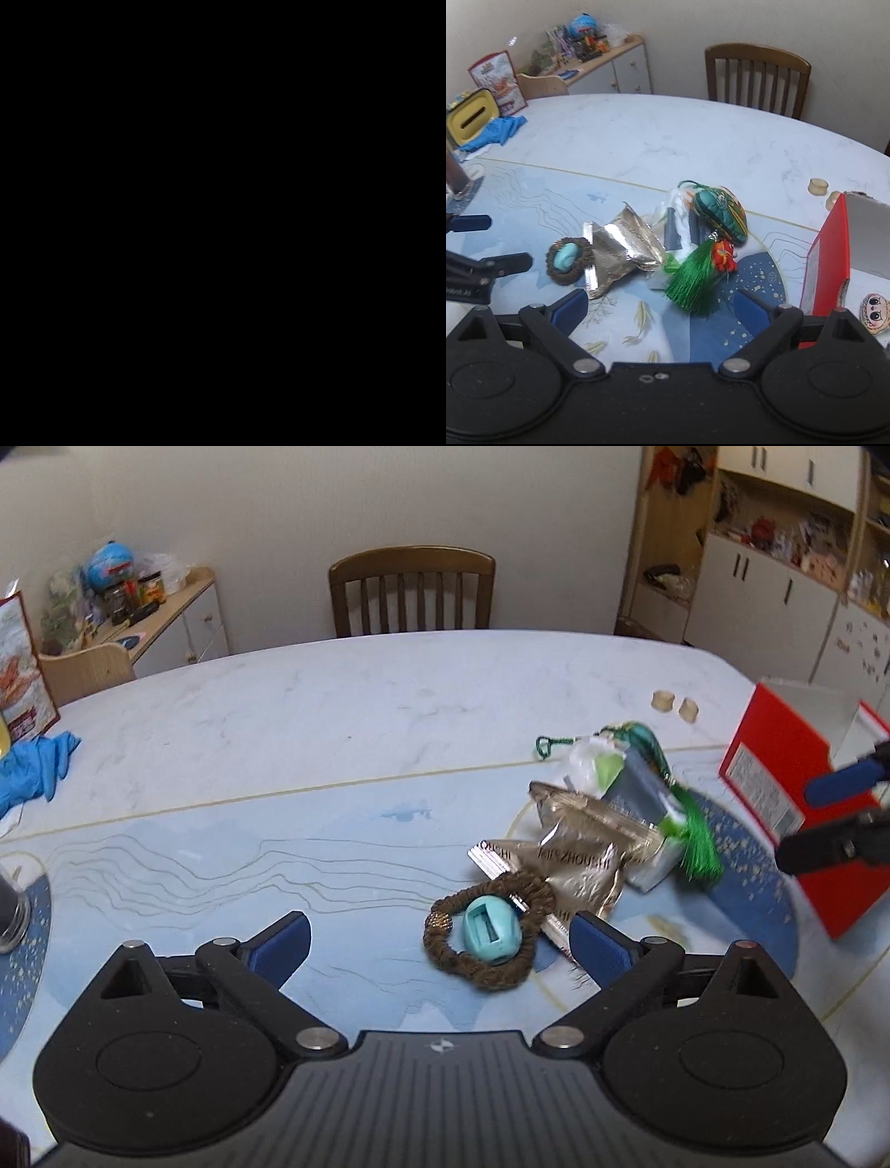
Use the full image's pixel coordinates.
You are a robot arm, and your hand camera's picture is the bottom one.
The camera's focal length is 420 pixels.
Please tell me the depth of the table at 312,714 as seen from the camera. No need to be exact.
The table at 312,714 sits about 39 centimeters away.
Quick one: depth of the silver foil packet at 578,869? No need to be exact.
Its depth is about 23 centimeters.
Say the depth of the point at 641,536. No need to be exact.
The depth is 222 centimeters.
If I drew a straight line from the table at 312,714 to the silver foil packet at 578,869, how long would it be? No need to be exact.
Best guess: 29 centimeters.
How distant is the point at 368,624 from the point at 641,536? No need to be exact.
About 249 centimeters apart.
What's the distance to the point at 671,659 from the camera position? No need to be exact.
About 54 centimeters.
